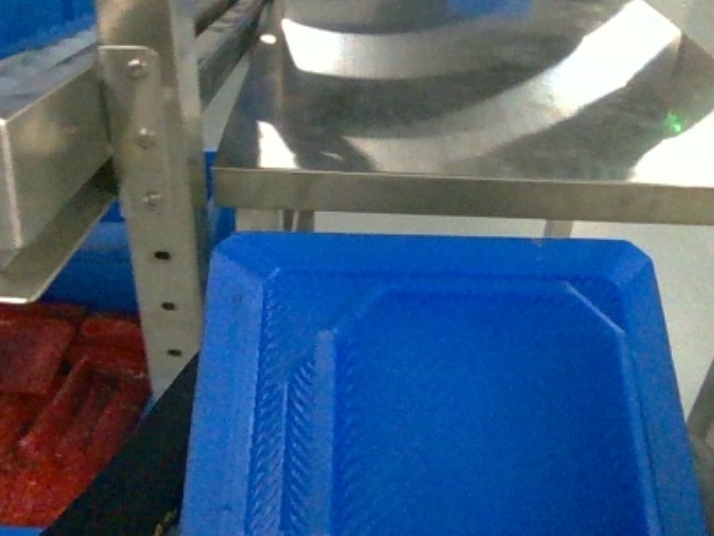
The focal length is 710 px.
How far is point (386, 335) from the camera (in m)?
0.067
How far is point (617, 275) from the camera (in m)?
0.069
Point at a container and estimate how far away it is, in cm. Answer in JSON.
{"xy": [434, 413], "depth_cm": 6.5}
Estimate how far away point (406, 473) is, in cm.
6.3
